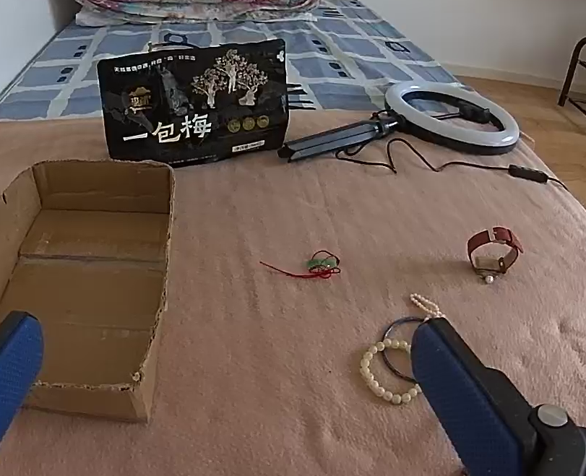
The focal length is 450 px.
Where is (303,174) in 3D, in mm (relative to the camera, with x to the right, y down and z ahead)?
(13, -80, 563)

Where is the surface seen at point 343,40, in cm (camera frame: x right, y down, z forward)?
(14.7, -51.7, 109.5)

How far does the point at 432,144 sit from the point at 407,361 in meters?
0.406

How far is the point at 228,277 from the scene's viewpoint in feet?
1.377

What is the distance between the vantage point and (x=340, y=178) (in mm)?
566

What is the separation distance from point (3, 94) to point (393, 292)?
0.802 m

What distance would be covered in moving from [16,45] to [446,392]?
3.371ft

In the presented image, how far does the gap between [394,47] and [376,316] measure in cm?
93.1

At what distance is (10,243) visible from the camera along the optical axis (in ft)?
1.238

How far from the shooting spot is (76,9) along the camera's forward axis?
1.156 metres

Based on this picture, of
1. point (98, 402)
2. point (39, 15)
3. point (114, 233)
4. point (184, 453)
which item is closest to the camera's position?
point (98, 402)

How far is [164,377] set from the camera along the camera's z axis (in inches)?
13.03

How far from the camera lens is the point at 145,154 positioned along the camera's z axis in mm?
512

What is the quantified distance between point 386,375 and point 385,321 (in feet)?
0.190

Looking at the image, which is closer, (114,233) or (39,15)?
(114,233)

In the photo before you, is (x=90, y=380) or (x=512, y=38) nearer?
(x=90, y=380)

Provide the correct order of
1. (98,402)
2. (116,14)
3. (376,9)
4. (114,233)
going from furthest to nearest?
1. (376,9)
2. (116,14)
3. (114,233)
4. (98,402)

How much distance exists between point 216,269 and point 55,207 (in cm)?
20.2

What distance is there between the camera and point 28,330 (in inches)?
3.73

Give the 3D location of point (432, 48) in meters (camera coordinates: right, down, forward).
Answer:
(0.650, -0.819, 1.800)

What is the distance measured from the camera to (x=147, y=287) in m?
0.389

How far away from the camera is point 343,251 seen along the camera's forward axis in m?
0.466
